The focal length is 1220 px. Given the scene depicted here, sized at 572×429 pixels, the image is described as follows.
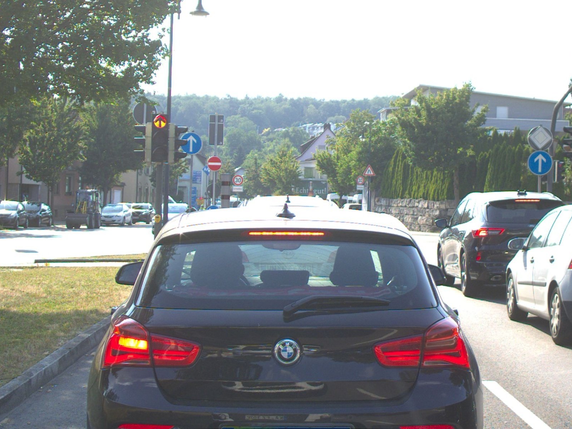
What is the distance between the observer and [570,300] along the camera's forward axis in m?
12.5

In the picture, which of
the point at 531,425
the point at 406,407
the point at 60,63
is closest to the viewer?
the point at 406,407

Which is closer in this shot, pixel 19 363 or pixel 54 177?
pixel 19 363

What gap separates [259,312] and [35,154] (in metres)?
75.6

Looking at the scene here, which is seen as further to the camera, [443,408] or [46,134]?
[46,134]

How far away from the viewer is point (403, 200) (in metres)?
78.2

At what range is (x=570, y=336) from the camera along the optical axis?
40.4ft

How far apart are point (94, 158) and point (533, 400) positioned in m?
72.1

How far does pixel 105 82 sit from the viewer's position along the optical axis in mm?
17009

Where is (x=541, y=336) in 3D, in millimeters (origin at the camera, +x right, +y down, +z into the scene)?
(2830, 1347, 13572)

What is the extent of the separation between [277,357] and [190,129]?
24.1 meters

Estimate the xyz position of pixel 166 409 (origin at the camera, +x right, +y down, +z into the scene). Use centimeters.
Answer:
(-48, 78, 493)

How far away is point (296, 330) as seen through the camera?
493cm

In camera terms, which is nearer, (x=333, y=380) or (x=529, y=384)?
(x=333, y=380)

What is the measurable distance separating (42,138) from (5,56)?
6007cm

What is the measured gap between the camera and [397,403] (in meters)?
4.89

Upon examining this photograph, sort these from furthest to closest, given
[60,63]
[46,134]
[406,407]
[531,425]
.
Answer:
[46,134]
[60,63]
[531,425]
[406,407]

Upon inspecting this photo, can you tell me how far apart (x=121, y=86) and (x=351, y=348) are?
1255 centimetres

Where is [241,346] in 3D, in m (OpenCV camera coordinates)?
(-0.18, 0.52, 4.83)

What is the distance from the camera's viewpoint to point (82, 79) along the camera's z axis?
17021 millimetres

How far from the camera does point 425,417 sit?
15.8 feet

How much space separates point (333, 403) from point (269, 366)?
0.97ft

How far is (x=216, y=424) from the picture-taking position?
4915 mm
